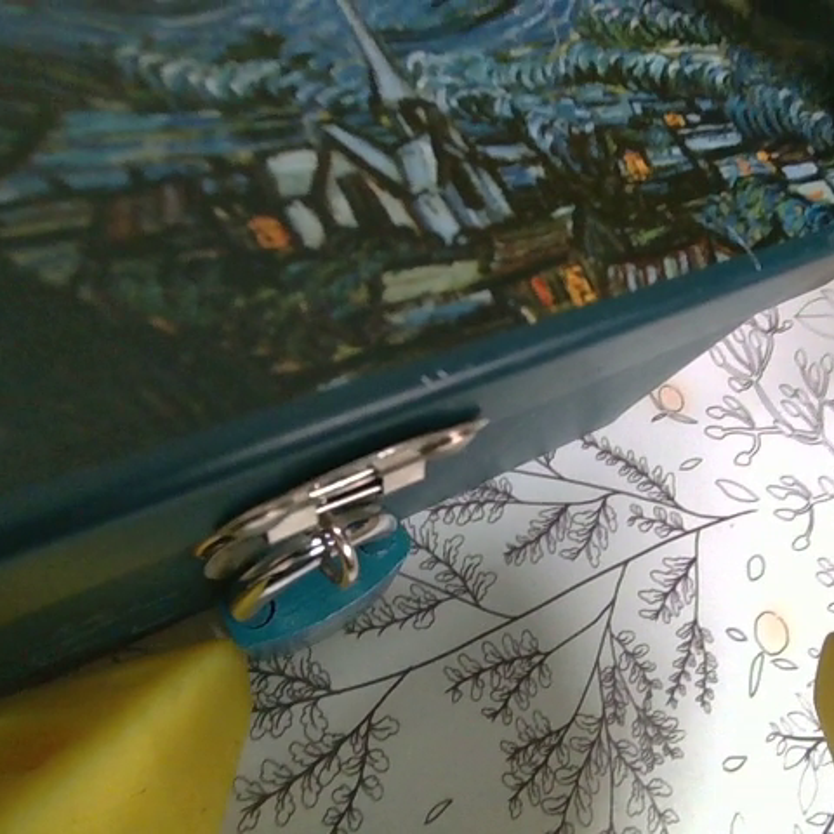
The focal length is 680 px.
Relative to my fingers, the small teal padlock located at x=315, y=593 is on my left.
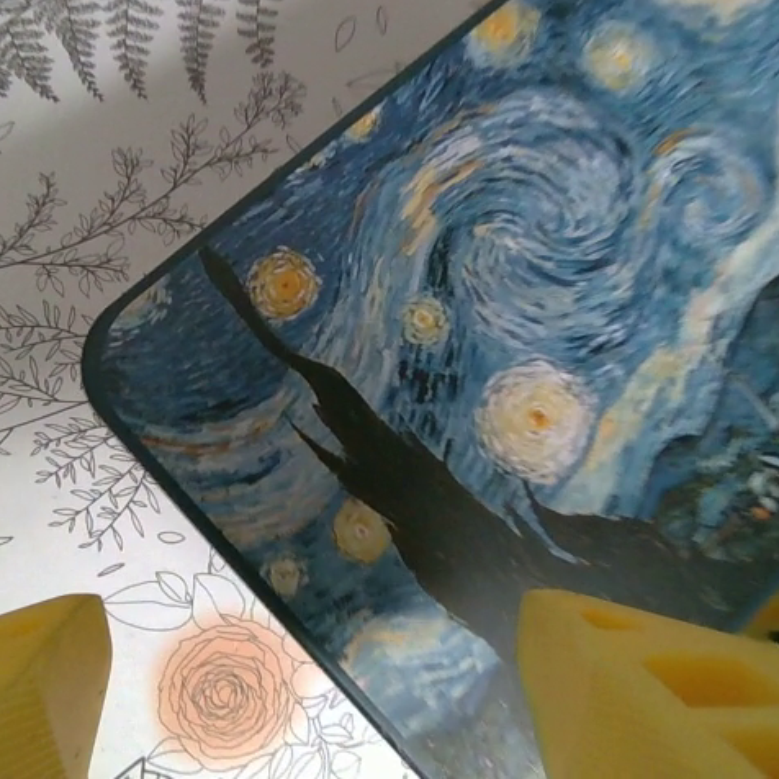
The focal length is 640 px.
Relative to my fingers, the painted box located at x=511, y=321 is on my right.
